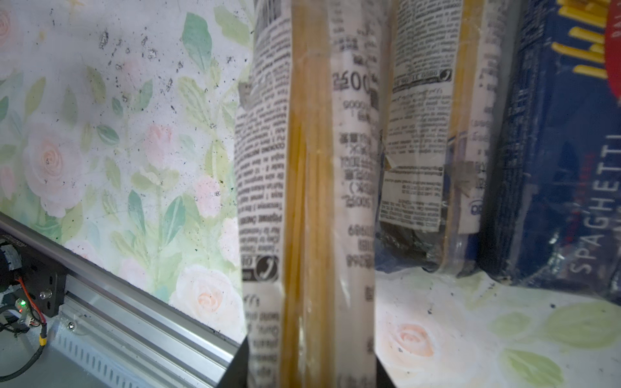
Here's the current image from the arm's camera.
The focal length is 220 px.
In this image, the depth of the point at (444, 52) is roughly 127 mm.
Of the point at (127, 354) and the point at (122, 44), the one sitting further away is the point at (127, 354).
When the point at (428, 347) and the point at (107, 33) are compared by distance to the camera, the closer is the point at (428, 347).
